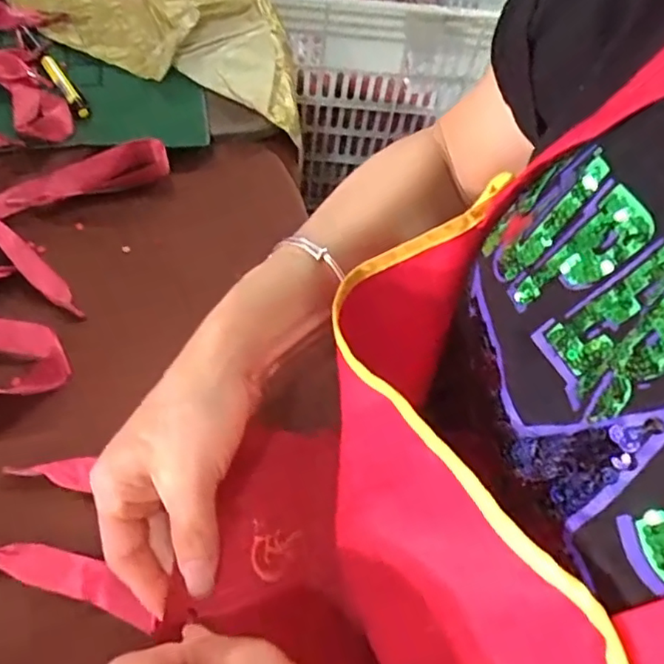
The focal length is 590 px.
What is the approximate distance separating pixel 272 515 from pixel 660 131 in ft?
0.761

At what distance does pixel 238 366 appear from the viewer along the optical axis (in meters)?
0.265

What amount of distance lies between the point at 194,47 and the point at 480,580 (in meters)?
0.489

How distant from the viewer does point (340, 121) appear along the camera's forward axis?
0.977 meters

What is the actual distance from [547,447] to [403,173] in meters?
0.185

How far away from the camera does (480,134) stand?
306 millimetres

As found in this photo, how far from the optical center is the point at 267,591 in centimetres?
28.1

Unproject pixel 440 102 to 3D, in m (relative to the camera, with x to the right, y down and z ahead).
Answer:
(0.170, -0.361, 0.938)

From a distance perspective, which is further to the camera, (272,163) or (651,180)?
(272,163)

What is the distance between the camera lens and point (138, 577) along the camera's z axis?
0.255m

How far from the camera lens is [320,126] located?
3.217ft

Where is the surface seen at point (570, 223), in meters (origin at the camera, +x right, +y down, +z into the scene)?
(0.073, -0.033, 0.185)

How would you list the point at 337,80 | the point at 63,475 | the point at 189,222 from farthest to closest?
the point at 337,80 → the point at 189,222 → the point at 63,475

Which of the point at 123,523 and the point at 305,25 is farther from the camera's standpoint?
the point at 305,25

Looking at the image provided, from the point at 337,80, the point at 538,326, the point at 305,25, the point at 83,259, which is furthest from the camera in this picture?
the point at 337,80

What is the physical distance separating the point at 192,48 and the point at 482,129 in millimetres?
320

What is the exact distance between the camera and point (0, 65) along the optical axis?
463 mm

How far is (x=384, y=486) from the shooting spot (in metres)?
0.224

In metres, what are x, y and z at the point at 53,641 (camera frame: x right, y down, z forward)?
(-0.139, 0.154, 0.287)

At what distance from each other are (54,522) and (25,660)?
66 millimetres

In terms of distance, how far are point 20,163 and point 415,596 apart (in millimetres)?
404

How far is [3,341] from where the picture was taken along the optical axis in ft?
1.173

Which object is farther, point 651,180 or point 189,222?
point 189,222
